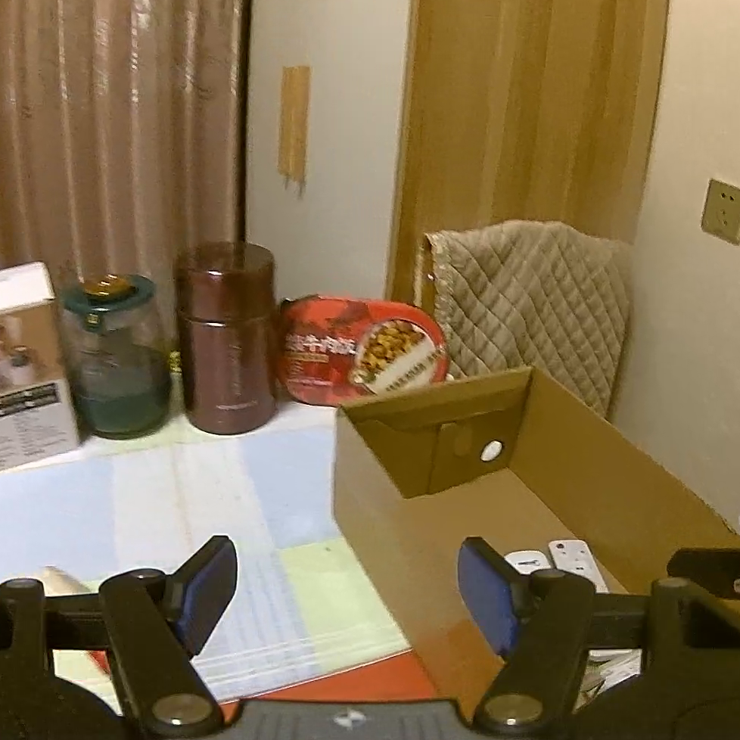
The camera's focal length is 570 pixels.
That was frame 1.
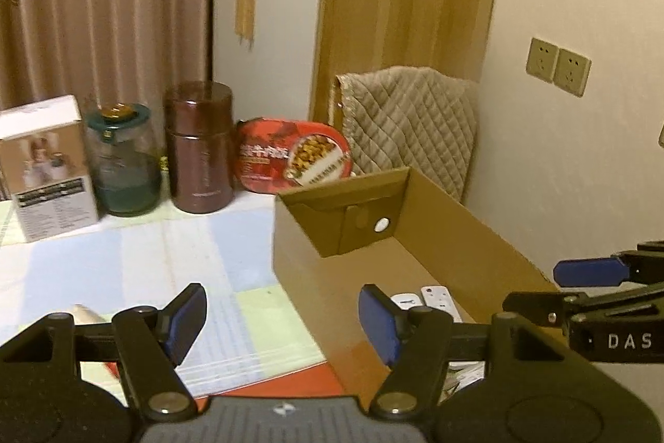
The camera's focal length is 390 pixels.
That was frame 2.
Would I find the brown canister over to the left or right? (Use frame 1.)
Left.
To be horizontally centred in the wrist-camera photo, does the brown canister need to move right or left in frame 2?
Right.
